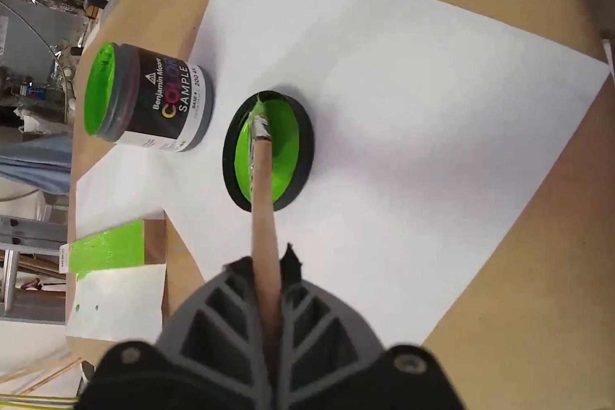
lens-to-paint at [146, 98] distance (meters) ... 0.27
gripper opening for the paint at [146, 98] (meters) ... 0.07
